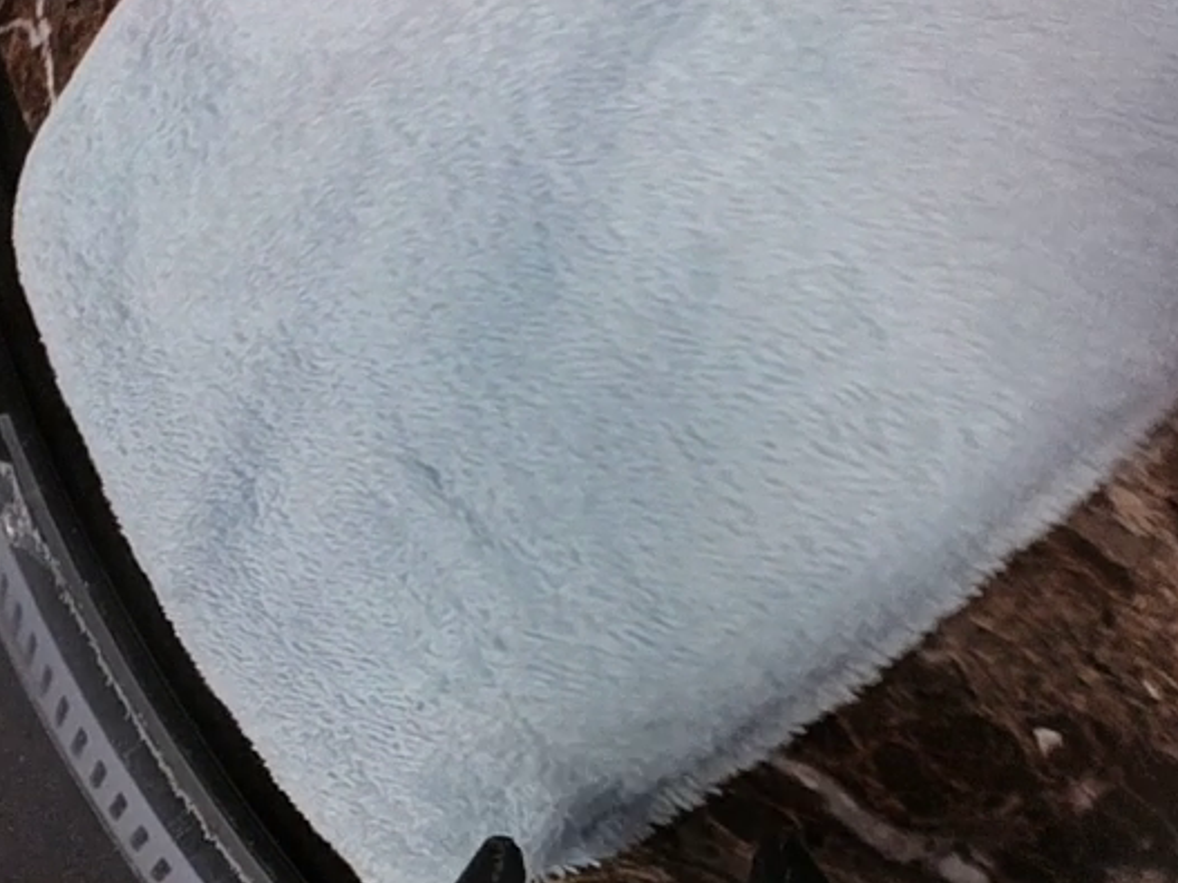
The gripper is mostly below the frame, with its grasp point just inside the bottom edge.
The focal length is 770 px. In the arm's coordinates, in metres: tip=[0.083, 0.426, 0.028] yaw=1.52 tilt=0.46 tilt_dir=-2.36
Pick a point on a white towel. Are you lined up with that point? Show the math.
White towel: at (575, 340)
Going straight down, the gripper lands at: (671, 820)
Error right in the image ≈ -0.009 m
Error up in the image ≈ 0.069 m
Image right, in the arm's axes = (cos(yaw), sin(yaw)) = (cos(1.52), sin(1.52)) = (0.051, 0.999)
Image up, in the arm's axes = (-sin(yaw), cos(yaw)) = (-0.999, 0.051)
Move = error right × image right + error up × image up = -0.009 × (0.051, 0.999) + 0.069 × (-0.999, 0.051) = (-0.069, -0.005) m
Target = tip + move = (0.083, 0.426) + (-0.069, -0.005) = (0.014, 0.421) m
Distance to move = √((-0.069)² + (-0.005)²) = 0.069 m
Lined up (within 0.02 m)? 0.069 ≥ 0.02, so no
